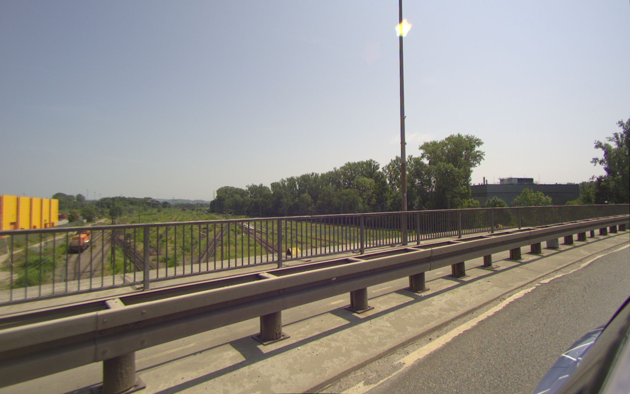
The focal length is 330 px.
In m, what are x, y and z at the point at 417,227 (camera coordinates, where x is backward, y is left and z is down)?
(-9.67, -3.16, 0.98)

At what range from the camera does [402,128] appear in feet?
32.2

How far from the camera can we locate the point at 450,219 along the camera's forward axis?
1077cm

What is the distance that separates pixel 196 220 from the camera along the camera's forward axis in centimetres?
545

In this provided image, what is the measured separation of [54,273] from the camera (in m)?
48.4

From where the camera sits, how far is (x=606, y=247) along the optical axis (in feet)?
29.7

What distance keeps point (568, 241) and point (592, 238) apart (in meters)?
1.60

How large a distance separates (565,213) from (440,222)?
36.7ft

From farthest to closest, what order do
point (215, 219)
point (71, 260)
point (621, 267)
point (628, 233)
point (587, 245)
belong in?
1. point (71, 260)
2. point (628, 233)
3. point (587, 245)
4. point (621, 267)
5. point (215, 219)

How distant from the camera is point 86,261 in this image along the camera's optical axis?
60.6m

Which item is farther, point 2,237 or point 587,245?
point 587,245

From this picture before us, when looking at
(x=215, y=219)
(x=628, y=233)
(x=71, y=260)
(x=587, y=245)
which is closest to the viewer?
(x=215, y=219)

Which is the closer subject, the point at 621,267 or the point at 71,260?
the point at 621,267

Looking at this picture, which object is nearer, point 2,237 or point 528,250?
point 2,237

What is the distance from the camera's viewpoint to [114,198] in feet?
176

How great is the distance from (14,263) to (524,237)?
77.3 m

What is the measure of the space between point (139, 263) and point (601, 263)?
63.6 meters

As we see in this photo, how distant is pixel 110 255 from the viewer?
52.9 metres

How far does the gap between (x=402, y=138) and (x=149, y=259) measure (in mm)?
63570

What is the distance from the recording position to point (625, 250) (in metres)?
8.94

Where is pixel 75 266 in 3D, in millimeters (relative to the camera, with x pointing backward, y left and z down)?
(-55983, 40441, 12040)

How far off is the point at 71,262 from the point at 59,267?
18.5 feet

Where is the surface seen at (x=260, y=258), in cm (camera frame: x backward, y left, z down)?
(-5640, 870, 1082)
